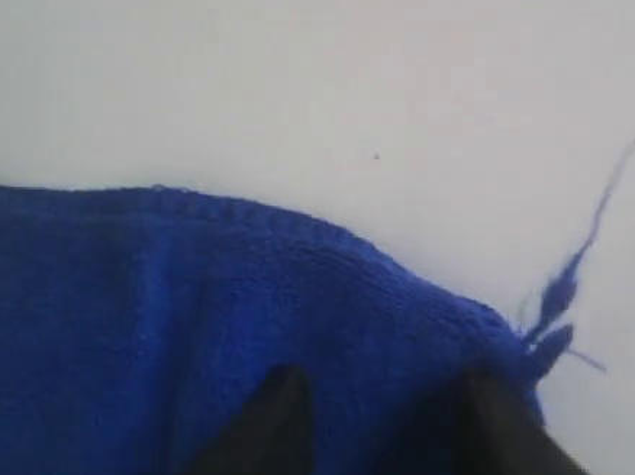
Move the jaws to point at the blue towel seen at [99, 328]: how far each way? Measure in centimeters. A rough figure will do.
Left: 5 cm, up: 1 cm
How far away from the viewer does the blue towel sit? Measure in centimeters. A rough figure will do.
14 cm
